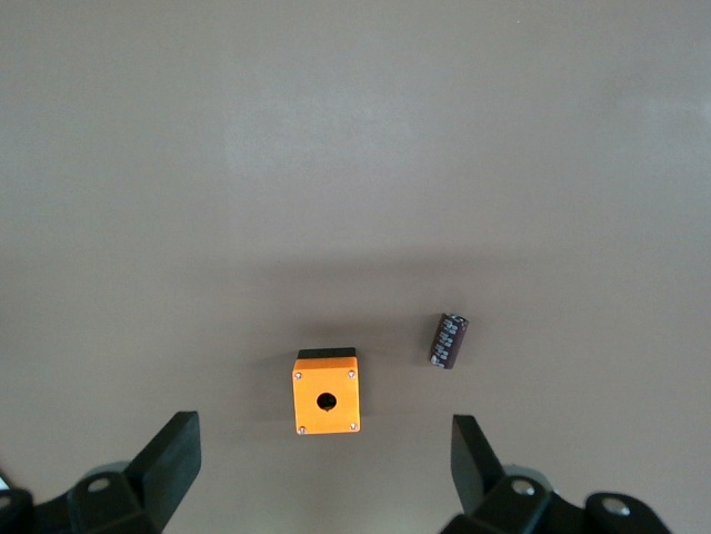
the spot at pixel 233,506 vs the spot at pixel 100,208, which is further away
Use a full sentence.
Looking at the spot at pixel 233,506 and the spot at pixel 100,208, the one further back is the spot at pixel 233,506.
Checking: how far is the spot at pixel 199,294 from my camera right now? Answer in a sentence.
The distance between the camera and the spot at pixel 199,294 comes out to 51.7 centimetres.
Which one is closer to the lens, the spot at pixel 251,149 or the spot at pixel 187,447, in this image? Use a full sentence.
Of the spot at pixel 187,447 and the spot at pixel 251,149, the one nearer the lens is the spot at pixel 187,447.
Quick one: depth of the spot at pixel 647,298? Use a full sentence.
The spot at pixel 647,298 lies at roughly 53.8 centimetres from the camera.
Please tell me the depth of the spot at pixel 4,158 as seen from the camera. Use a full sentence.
From the viewpoint of this photo, the spot at pixel 4,158 is 47.9 centimetres away.
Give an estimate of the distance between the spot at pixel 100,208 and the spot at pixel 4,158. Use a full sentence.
The actual distance between the spot at pixel 100,208 and the spot at pixel 4,158 is close to 11.4 centimetres.
